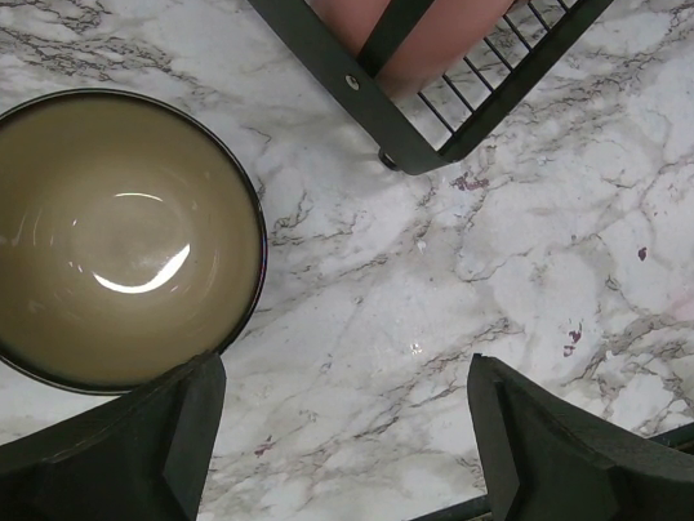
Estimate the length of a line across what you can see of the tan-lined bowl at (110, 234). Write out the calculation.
Real span ≈ 12.3 cm
Edge pixels: (109, 90), (109, 392)
Span in the image = 392 - 90 = 302 px
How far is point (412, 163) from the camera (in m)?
0.269
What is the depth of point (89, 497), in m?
0.079
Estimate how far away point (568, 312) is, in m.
0.349
